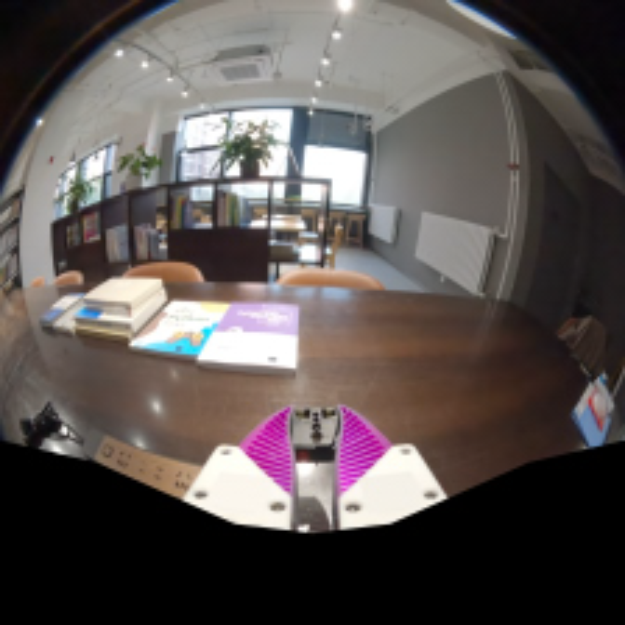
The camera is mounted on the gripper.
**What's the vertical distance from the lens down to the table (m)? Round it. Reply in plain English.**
The camera is 0.31 m above the table.

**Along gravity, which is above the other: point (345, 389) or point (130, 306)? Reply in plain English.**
Of point (345, 389) and point (130, 306), point (130, 306) is higher.

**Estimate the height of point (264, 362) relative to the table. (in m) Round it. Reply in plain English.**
Relative to the table, the height of point (264, 362) is 0.02 m.

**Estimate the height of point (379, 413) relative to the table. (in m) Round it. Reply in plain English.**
Measured up from the table, point (379, 413) is at 0.00 m.

